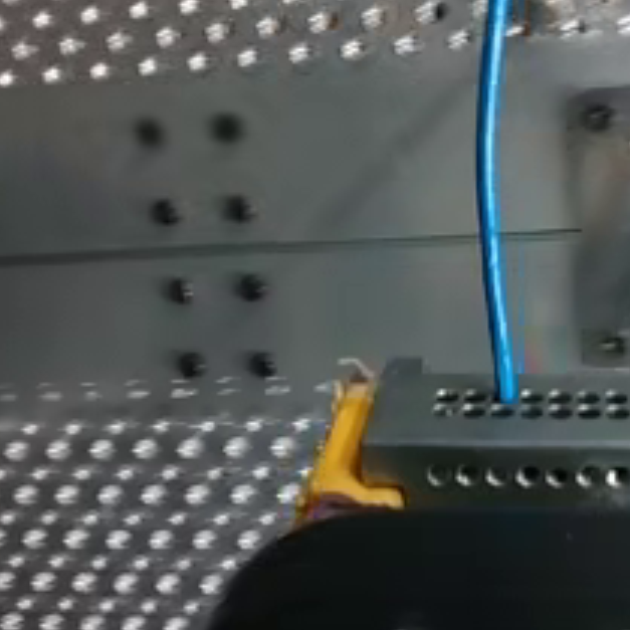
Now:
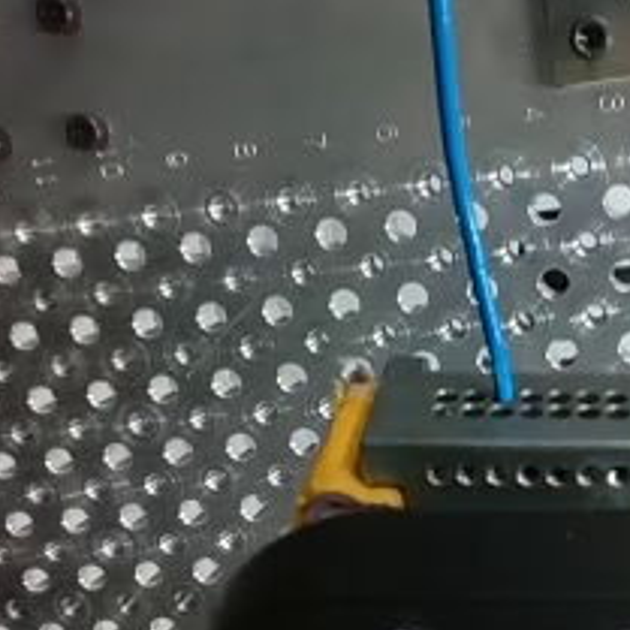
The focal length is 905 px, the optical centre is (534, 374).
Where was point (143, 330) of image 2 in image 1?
[285, 501]
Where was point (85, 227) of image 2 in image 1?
[254, 428]
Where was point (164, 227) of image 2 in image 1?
[310, 433]
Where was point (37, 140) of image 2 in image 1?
[227, 367]
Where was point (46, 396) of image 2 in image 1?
[208, 541]
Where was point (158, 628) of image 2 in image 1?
out of view
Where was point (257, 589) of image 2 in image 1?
on the gripper
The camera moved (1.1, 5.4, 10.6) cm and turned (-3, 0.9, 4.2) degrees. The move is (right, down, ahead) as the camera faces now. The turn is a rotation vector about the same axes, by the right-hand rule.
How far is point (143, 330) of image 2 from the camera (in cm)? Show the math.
Match in image 1: (285, 501)
Lens distortion: small
Corrected for the turn = (285, 501) rotated by (3, -0.9, -4.2) degrees = (280, 472)
Disparity in y = 472 − 330 = 142 px
Pixels from centre = 472 − 374 = 98 px
Depth = (focal length × move down − pixels from centre × move ahead) / disparity = (905 × 5.4 − 98 × 10.6) / 142 = (4887 − 1038.8) / 142 = 3848.2 / 142 = 27.1 cm
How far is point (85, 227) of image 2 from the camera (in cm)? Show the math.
Match in image 1: (254, 428)
Lens distortion: small
Corrected for the turn = (254, 428) rotated by (3, -0.9, -4.2) degrees = (242, 402)
Disparity in y = 402 − 227 = 175 px
Pixels from centre = 402 − 374 = 28 px
Depth = (focal length × move down − pixels from centre × move ahead) / disparity = (905 × 5.4 − 28 × 10.6) / 175 = (4887 − 296.8) / 175 = 4590.2 / 175 = 26.2 cm
